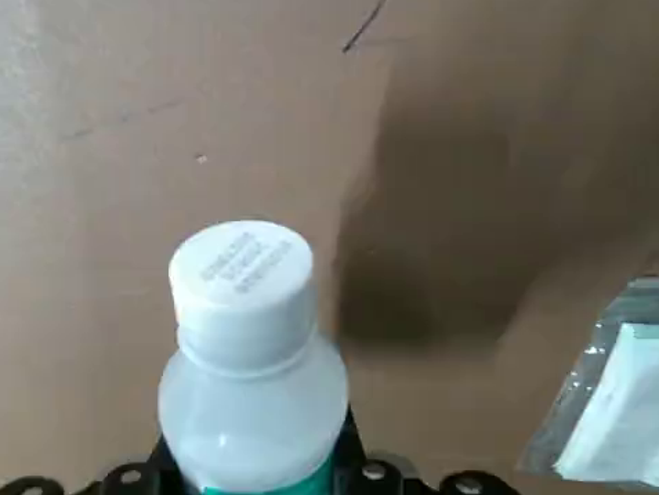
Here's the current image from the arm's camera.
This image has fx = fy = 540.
Query: Distance of the spot at pixel <405, 147> from the lens?
Result: Close to 15.0 cm.
Query: In this picture, how far from the camera is the disinfectant at <252, 385>?
Result: I'd estimate 10.4 cm.
Query: Would the spot at pixel <245, 412> be more than 6.8 cm from the camera in this shot? Answer yes or no.
Result: yes
Query: From the camera, how far is the spot at pixel <336, 134>?
Result: It's roughly 14.9 cm from the lens.
Query: If I'm looking through this camera, how far away is the spot at pixel <314, 108>?
Result: The camera is 14.4 cm from the spot at pixel <314, 108>.
Query: How far into the scene is the spot at pixel <181, 401>, counting from the camera?
Result: It's 11.0 cm away.
Query: Compute the depth of the spot at pixel <658, 320> in camera coordinates.
Result: About 18.3 cm.
